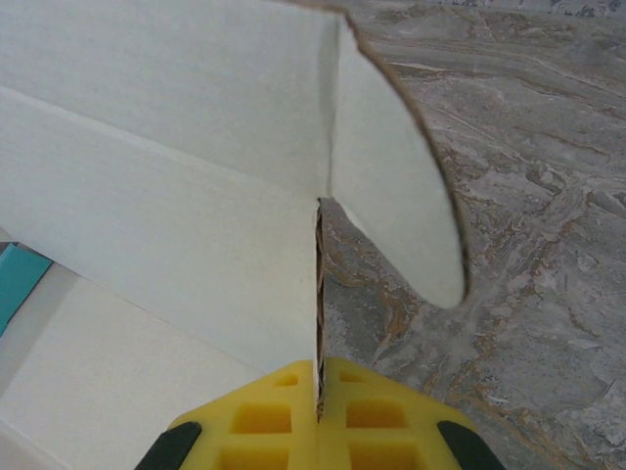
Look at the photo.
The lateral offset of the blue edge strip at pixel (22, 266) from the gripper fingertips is 176mm to the left.
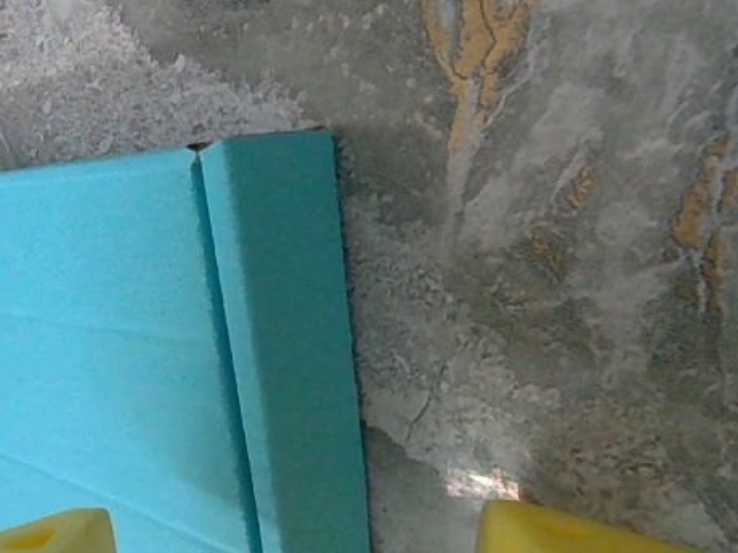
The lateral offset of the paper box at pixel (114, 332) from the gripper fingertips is 30mm to the left.
